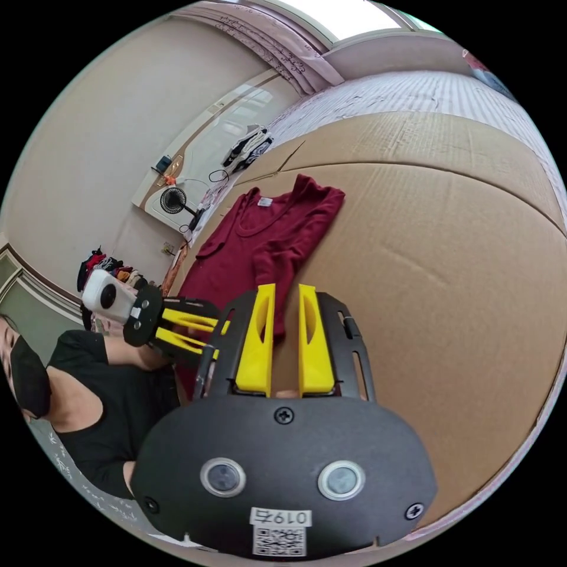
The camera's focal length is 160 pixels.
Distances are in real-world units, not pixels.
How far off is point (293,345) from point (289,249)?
426 mm
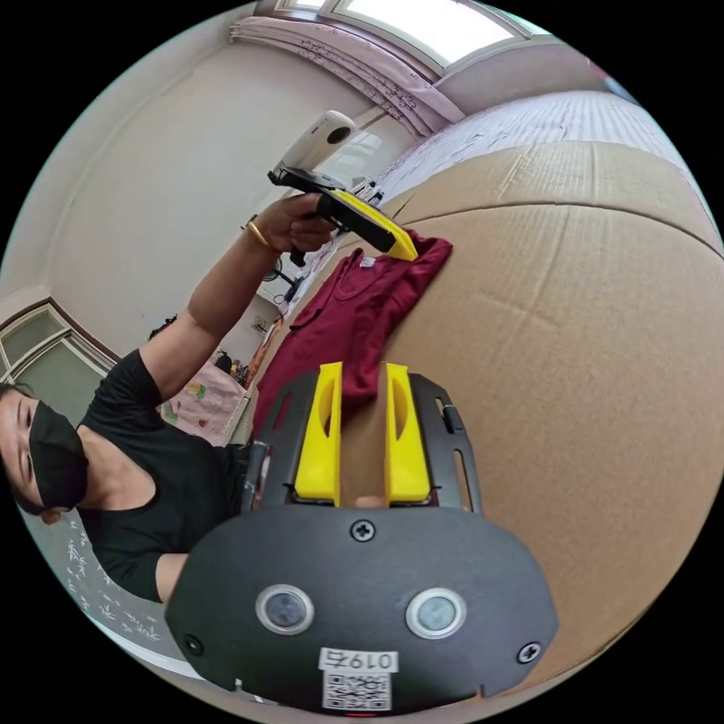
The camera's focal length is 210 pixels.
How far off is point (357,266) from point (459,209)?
881 mm
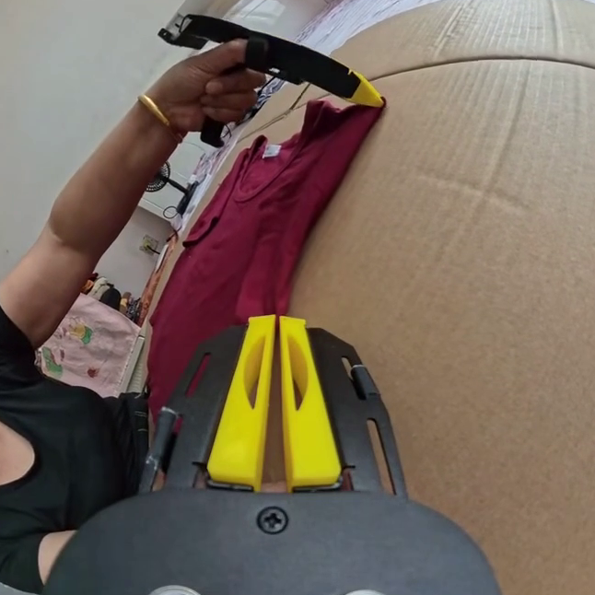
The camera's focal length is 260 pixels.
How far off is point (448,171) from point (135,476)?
2101 mm
